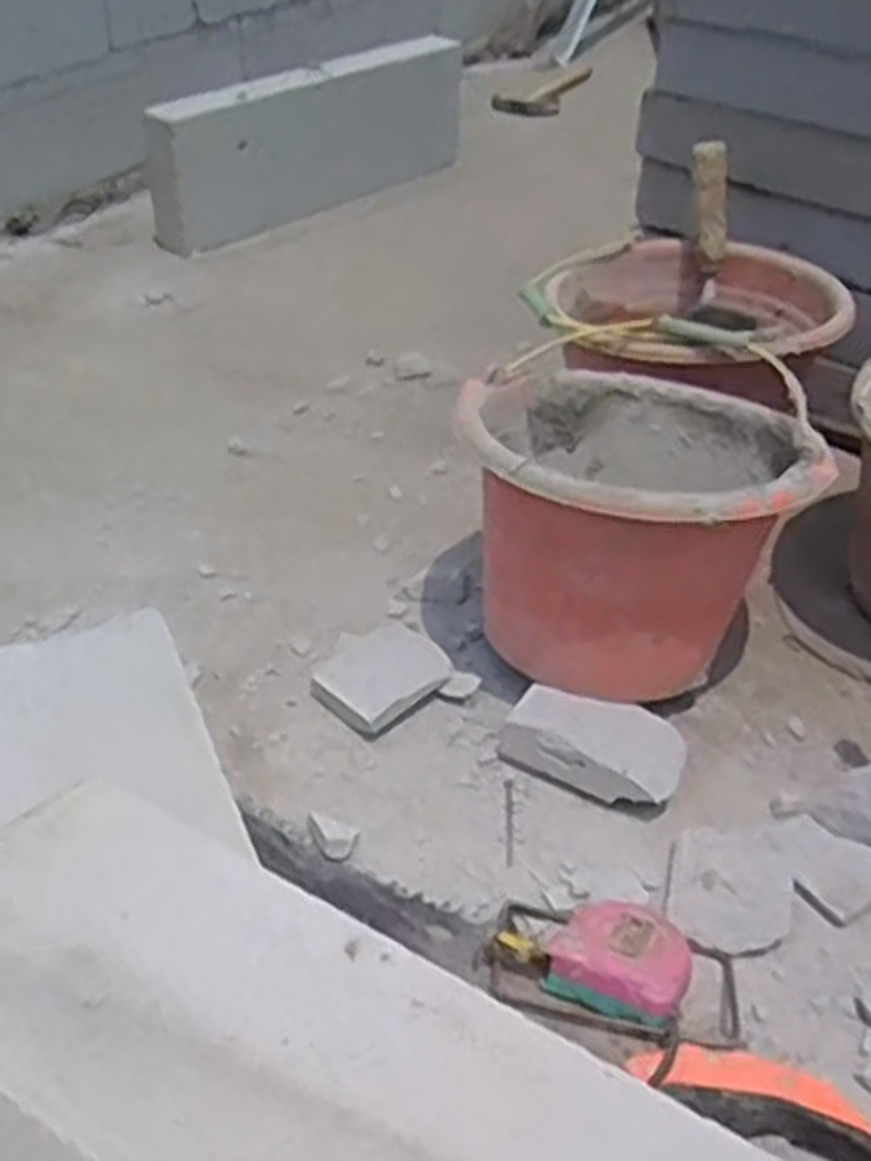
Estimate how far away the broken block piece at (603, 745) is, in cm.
88.6
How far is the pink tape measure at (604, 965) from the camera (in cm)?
73.2
